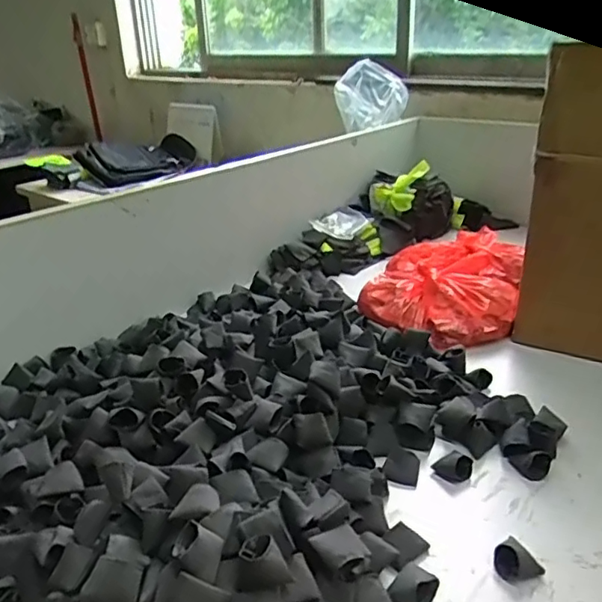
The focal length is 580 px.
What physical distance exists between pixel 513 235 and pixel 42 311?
974mm

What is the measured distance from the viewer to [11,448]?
686 mm

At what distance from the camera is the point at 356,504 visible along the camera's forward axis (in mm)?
600

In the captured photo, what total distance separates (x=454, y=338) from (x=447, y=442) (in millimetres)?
225

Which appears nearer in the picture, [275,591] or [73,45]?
[275,591]

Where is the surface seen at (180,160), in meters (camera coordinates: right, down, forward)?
(-0.426, -0.497, 2.052)

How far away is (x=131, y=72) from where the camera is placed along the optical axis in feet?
7.800

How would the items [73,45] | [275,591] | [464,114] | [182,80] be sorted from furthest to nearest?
[73,45] → [182,80] → [464,114] → [275,591]

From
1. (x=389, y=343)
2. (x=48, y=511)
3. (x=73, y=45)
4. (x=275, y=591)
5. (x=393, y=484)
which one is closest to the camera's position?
(x=275, y=591)

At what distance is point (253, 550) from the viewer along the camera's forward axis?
1.492 feet

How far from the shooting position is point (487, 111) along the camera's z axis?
1251mm

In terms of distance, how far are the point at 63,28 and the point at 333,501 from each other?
251.6 centimetres

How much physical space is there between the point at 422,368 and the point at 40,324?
58.5cm

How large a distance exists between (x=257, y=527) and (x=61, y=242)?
1.956 feet

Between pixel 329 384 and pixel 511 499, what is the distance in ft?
0.775

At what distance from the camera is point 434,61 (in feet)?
4.852

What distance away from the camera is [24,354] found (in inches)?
35.21

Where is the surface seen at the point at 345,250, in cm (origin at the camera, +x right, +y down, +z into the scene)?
(9.3, -10.5, 120.1)

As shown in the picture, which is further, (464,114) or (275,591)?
(464,114)

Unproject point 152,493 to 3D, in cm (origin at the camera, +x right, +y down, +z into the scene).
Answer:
(-13.9, 18.0, 54.1)

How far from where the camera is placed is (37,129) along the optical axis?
2558 mm

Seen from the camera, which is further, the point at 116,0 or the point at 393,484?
the point at 116,0

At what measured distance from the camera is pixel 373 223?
4.169ft
